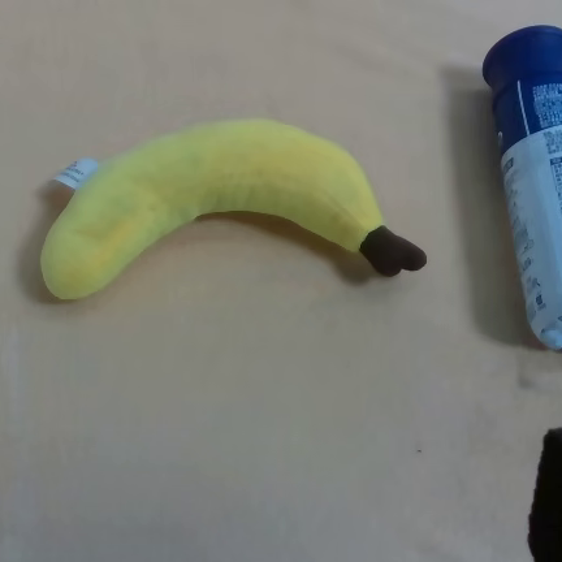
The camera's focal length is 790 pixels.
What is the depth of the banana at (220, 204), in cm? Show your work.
True size ≈ 15.1 cm
Opposite edges: (59, 216), (372, 193)
Apparent size = √((372 - 59)² + (216 - 193)²) = 314 px
Depth = focal length × true size / apparent size = 790 × 15.1 / 314 = 38.0 cm
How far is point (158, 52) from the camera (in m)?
0.47
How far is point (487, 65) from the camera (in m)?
0.44
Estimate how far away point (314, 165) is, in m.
0.38
